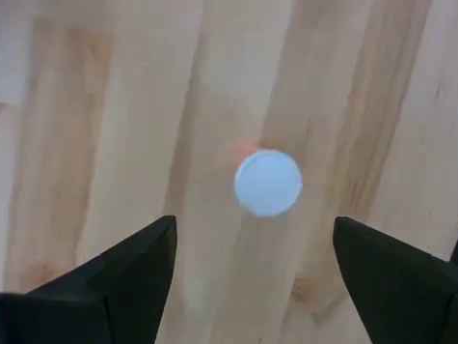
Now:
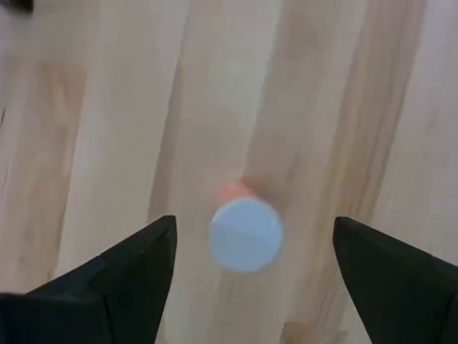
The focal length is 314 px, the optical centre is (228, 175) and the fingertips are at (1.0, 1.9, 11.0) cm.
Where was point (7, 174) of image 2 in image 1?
[38, 137]
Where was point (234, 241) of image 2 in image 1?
[257, 188]
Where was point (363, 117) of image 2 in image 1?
[374, 86]
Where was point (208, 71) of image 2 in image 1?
[229, 41]
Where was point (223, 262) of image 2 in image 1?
[246, 206]
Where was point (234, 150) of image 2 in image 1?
[252, 115]
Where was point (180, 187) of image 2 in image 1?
[201, 150]
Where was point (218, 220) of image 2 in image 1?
[240, 174]
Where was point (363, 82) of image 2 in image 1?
[374, 52]
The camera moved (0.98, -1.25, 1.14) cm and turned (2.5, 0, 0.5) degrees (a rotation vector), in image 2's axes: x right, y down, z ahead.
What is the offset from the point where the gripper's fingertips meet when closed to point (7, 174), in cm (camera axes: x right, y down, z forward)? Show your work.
Match in image 1: (38, 137)
Lens distortion: small
With the camera's turn undone = (38, 137) rotated by (-2.5, 0, -0.5) degrees = (39, 152)
Shift in x = 39 - 7 = 32 px
Pixels from centre = 39 - 228 = -189 px
Depth = (focal length * move right - pixels from centre * move ahead) / shift = (314 * 0.98 - (-189) * 1.14) / 32 = (307.72 - (-215.46)) / 32 = 523.18 / 32 = 16.3 cm
Right of the camera: about -11.7 cm
Down from the camera: about 0.0 cm
From the fingertips = (right, down, depth) - fingertips = (-11.7, 0.0, 16.3) - (1.0, 1.9, 11.0) = (-12.7, -1.9, 5.3) cm
Between the fingers? no
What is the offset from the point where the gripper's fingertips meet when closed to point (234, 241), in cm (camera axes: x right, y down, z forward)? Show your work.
Match in image 1: (257, 188)
Lens distortion: small
With the camera's turn undone = (257, 188) rotated by (-2.5, 0, -0.5) degrees = (257, 202)
Shift in y = 202 - 241 = -39 px
Pixels from centre = 202 - 175 = 27 px
Depth = (focal length * move down - pixels from centre * move ahead) / shift = (314 * (-1.25) - 27 * 1.14) / (-39) = (-392.5 - 30.78) / (-39) = -423.28 / (-39) = 10.9 cm
Right of the camera = (x - centre x) * depth / focal length = (234 - 228) * 10.9 / 314 = 0.2 cm
Down from the camera = (y - centre y) * depth / focal length = (241 - 175) * 10.9 / 314 = 2.3 cm
From the fingertips = (right, down, depth) - fingertips = (0.2, 2.3, 10.9) - (1.0, 1.9, 11.0) = (-0.8, 0.4, -0.1) cm
Between the fingers? yes
